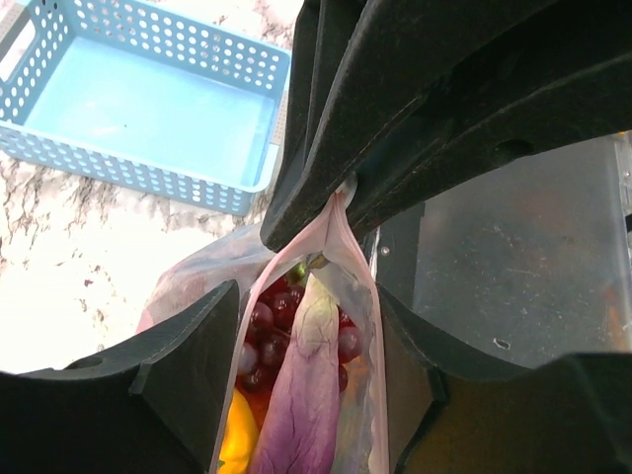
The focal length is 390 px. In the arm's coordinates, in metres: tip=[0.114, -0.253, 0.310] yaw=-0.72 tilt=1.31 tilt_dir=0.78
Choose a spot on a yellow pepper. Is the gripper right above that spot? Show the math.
Yellow pepper: at (240, 434)
Going straight down, the gripper lands at: (271, 330)
Offset right in the picture ≈ -0.013 m
Offset up in the picture ≈ -0.053 m
Picture right, in the arm's axes = (cos(yaw), sin(yaw)) = (cos(-0.72), sin(-0.72)) = (0.752, -0.659)
Picture up, in the arm's axes = (-sin(yaw), cos(yaw)) = (0.659, 0.752)
Move = offset right × picture right + offset up × picture up = -0.013 × (0.752, -0.659) + (-0.053) × (0.659, 0.752) = (-0.045, -0.031) m
Goal = tip + move = (0.114, -0.253) + (-0.045, -0.031) = (0.069, -0.284) m
Distance to move = √((-0.045)² + (-0.031)²) = 0.055 m
Lined up (within 0.02 m)? 0.055 ≥ 0.02, so no
